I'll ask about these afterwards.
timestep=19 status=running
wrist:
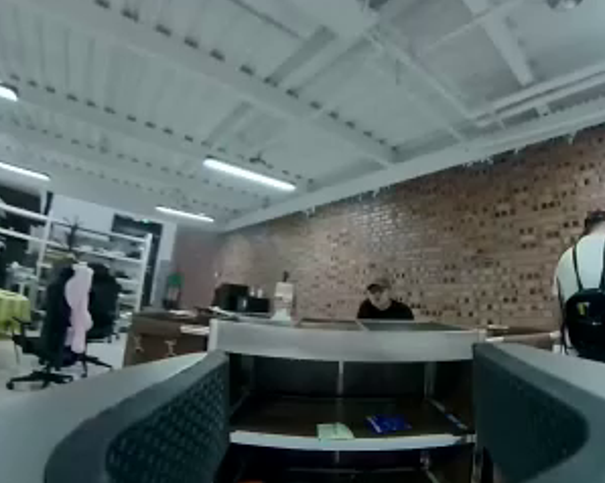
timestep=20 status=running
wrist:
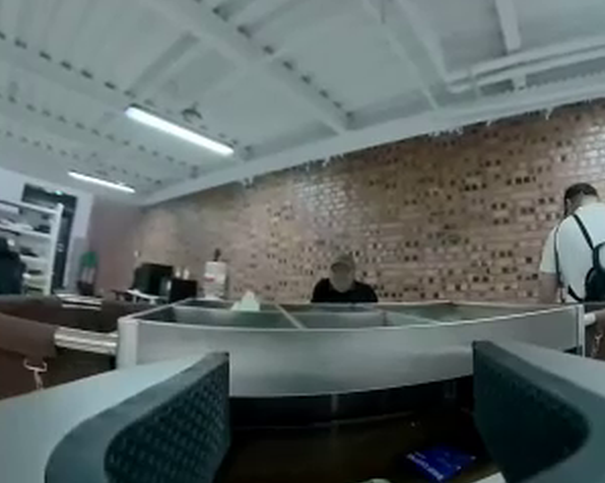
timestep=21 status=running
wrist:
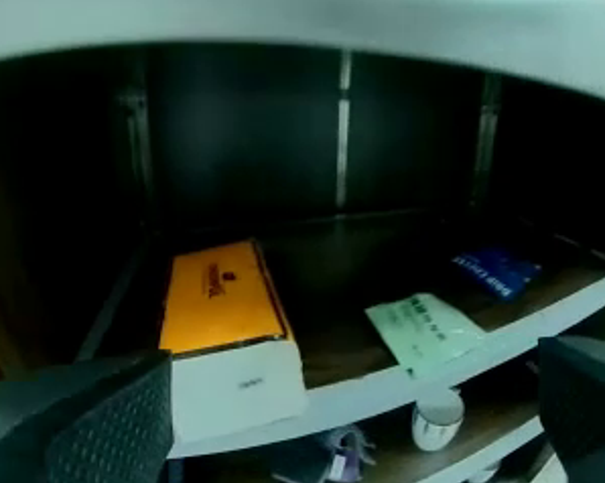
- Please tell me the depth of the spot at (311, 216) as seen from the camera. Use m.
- 0.58 metres
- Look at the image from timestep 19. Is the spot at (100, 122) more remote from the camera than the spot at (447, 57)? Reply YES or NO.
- YES
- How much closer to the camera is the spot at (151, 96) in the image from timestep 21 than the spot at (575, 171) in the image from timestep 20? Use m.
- 1.24 metres
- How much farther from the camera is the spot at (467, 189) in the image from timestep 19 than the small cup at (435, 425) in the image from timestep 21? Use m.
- 2.28 metres
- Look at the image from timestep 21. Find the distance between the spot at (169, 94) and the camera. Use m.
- 0.45 metres
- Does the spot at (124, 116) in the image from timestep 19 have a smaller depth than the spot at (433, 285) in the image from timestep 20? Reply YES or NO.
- NO
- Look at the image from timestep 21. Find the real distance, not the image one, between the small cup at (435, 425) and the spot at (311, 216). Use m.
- 0.40 metres
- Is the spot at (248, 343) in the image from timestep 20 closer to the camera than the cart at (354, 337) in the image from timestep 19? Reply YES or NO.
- YES
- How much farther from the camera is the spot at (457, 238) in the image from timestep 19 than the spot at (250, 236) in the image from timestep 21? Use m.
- 2.16 metres
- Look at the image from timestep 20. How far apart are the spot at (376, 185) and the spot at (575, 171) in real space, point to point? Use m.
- 1.75 metres
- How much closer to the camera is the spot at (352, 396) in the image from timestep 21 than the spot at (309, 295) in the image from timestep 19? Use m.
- 4.16 metres
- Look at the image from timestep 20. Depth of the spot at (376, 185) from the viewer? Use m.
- 2.86 metres
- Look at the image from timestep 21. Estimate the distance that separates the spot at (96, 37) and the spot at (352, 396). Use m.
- 0.27 metres
